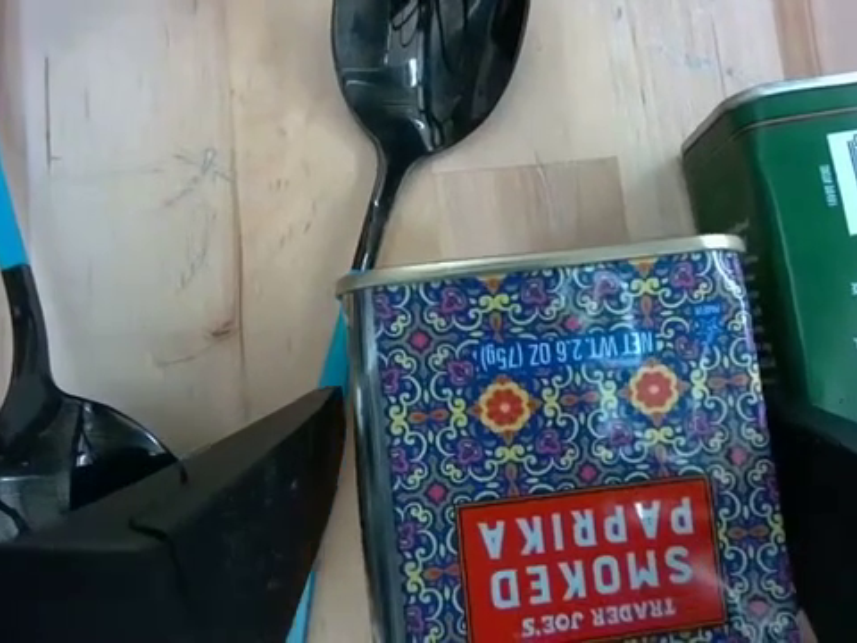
In standard image coordinates, is the x value of the smoked paprika tin at <590, 449> greater than half the image width? Answer: yes
Mirror this picture across its horizontal midline: is the smoked paprika tin at <590, 449> now right or left of centre? Answer: right
